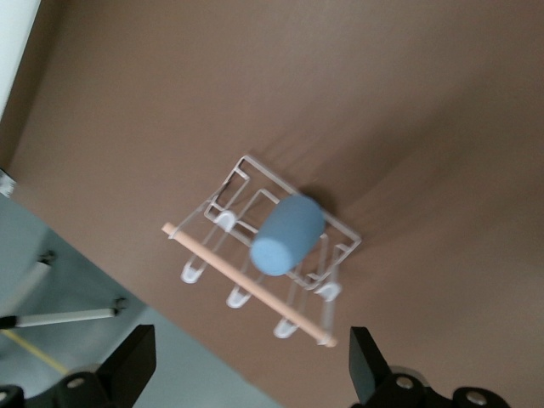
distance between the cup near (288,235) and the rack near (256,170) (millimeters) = 171
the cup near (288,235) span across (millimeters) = 68
